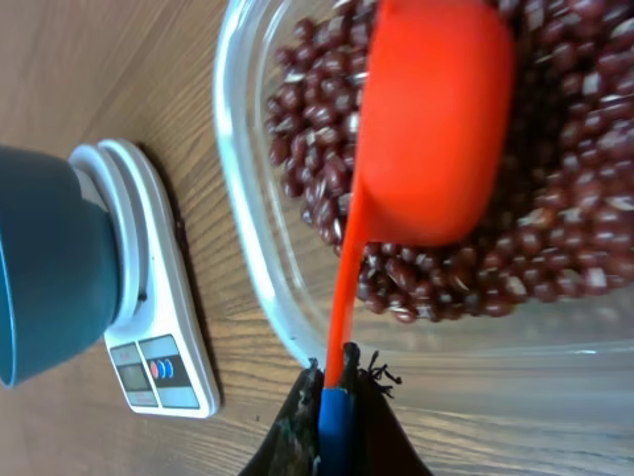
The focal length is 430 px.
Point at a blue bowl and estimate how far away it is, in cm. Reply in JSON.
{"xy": [40, 239], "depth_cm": 24.3}
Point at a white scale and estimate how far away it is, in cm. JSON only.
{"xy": [155, 337], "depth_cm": 30.9}
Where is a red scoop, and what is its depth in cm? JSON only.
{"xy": [436, 103], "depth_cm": 8.9}
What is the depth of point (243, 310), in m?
0.27
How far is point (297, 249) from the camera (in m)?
0.13
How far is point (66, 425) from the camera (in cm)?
62.4
